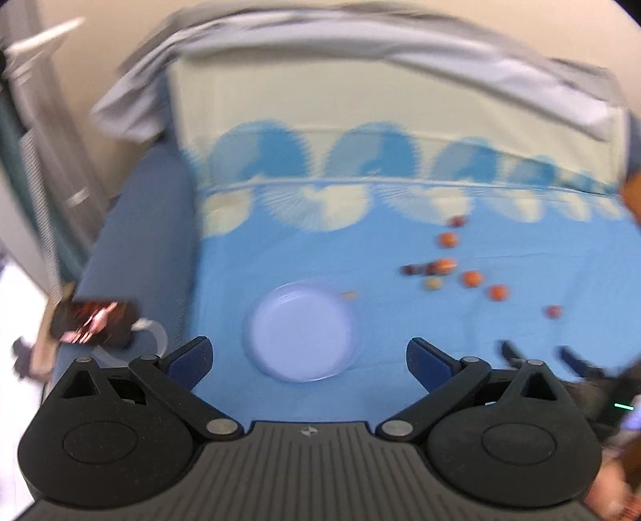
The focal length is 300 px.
Of the two, the spot at 195,196 and the spot at 283,305, the farther is the spot at 195,196.
Along the camera's viewing axis, the pale blue plate at 303,335 is 537 millimeters out.
From where the picture was taken, the spot at 341,436 is about 57 millimeters away.
